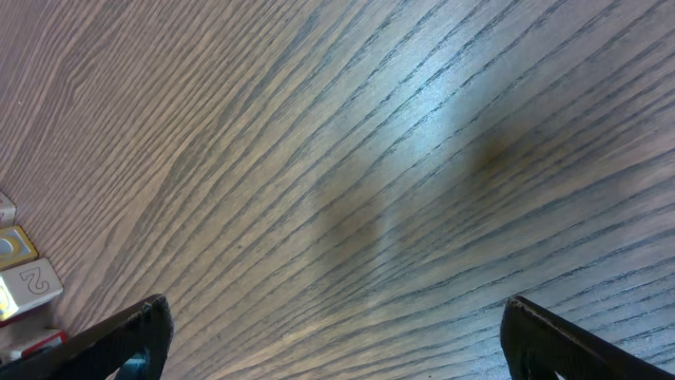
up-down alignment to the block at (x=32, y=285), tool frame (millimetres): down 98
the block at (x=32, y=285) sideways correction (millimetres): left 224
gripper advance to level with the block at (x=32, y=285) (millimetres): 124
